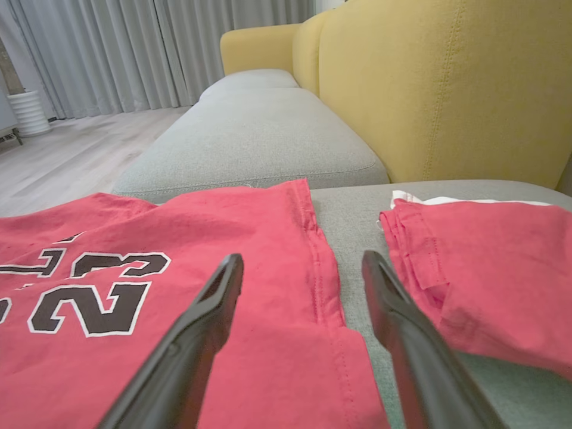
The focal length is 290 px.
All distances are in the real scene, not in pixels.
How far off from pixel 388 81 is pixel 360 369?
23.63 inches

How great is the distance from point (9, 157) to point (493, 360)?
2995 millimetres

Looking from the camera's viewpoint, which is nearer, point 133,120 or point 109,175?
point 109,175

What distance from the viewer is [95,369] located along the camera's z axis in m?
0.164

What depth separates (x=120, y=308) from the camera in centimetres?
20.3

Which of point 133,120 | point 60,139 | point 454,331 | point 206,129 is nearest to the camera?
point 454,331

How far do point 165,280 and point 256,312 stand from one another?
80 millimetres

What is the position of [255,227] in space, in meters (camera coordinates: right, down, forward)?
(-0.028, 0.012, 0.269)

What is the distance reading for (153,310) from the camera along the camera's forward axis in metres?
0.198

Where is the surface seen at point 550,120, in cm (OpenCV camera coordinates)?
(43.3, -15.6, 46.3)

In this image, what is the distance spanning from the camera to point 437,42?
0.448m

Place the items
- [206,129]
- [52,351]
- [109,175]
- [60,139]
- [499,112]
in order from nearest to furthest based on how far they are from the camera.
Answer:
1. [52,351]
2. [499,112]
3. [206,129]
4. [109,175]
5. [60,139]

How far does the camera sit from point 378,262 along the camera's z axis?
0.096m

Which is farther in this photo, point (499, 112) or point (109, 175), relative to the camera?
point (109, 175)

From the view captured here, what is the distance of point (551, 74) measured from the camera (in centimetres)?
42.7

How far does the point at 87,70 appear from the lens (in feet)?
10.664

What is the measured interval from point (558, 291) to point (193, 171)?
539mm

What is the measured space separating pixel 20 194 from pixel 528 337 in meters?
2.026

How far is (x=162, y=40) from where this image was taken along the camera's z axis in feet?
10.449

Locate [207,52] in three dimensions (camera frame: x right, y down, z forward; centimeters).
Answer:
(-83.3, -170.8, 326.5)

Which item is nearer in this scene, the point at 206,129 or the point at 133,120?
the point at 206,129

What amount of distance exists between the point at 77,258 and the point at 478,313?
0.297 meters

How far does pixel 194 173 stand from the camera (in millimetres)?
560
